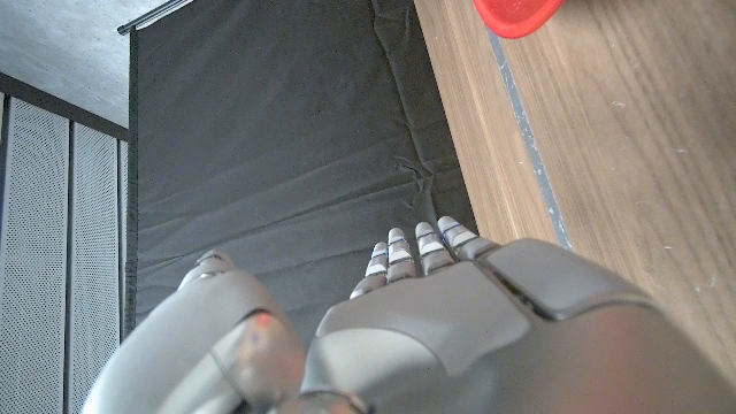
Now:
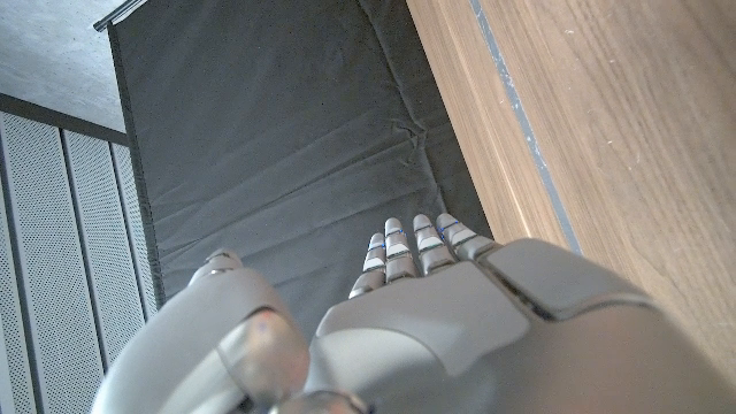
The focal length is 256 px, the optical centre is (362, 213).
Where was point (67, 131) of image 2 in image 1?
[77, 125]
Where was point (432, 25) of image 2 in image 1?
[450, 69]
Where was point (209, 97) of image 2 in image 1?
[216, 110]
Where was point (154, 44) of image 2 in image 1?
[171, 53]
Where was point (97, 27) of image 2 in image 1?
[120, 30]
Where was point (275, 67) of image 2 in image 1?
[286, 89]
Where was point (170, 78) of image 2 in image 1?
[181, 87]
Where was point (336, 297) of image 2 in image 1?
hidden
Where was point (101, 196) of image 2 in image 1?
[99, 192]
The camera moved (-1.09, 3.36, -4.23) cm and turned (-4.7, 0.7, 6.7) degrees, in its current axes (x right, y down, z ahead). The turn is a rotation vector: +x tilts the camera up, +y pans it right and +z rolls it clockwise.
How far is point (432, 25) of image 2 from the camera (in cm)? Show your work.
Match in image 1: (450, 69)
Lens distortion: small, but non-square pixels can throw off triangulation
Depth by eye: about 48.1 cm
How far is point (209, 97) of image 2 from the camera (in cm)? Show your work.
Match in image 1: (216, 110)
Lens distortion: small, but non-square pixels can throw off triangulation
Depth by eye: about 72.6 cm
